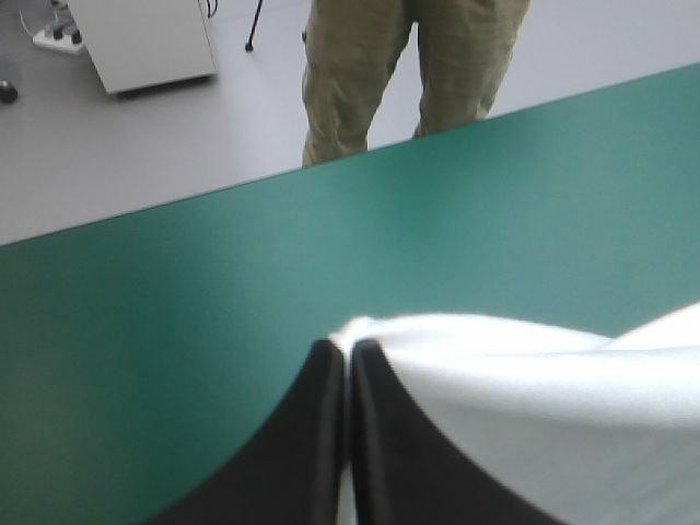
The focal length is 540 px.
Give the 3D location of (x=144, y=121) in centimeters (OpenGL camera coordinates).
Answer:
(-69.0, 39.2, -187.1)

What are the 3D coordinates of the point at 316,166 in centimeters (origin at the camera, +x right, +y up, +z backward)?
(-3.4, 8.0, -62.2)

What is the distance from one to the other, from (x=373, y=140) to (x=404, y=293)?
49.73 inches

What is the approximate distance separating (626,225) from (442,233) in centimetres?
18.7

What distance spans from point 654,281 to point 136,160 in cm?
160.6

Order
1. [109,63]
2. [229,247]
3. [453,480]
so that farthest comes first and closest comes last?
[109,63] > [229,247] > [453,480]

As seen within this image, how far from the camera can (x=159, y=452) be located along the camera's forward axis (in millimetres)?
435

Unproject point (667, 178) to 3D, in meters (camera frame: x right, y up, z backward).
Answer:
(0.350, 0.062, -0.595)

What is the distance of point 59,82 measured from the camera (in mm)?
2017

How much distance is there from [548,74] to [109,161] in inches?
59.65

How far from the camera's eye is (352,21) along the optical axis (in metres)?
0.895

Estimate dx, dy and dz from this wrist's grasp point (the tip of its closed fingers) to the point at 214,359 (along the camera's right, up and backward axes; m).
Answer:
(-0.118, -0.078, -0.362)

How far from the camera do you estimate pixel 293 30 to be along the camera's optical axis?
2.174m

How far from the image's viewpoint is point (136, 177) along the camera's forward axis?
67.60 inches

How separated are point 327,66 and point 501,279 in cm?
59.3

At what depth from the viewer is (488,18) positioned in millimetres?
888

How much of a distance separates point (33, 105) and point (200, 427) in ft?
6.235

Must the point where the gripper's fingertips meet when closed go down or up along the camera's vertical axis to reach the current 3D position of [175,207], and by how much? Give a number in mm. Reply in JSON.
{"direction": "up", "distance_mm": 63}

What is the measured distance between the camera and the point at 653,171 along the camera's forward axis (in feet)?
1.976

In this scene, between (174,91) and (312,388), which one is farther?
(174,91)

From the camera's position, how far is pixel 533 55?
6.484 ft

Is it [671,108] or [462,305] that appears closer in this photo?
[462,305]

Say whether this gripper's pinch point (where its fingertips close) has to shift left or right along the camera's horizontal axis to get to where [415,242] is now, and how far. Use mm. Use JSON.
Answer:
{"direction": "right", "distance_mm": 69}

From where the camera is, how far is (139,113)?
1.900 m

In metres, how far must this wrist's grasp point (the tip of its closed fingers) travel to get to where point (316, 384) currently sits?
0.027

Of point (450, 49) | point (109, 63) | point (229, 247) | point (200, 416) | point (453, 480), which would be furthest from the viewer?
point (109, 63)

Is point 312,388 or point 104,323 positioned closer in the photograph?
point 312,388
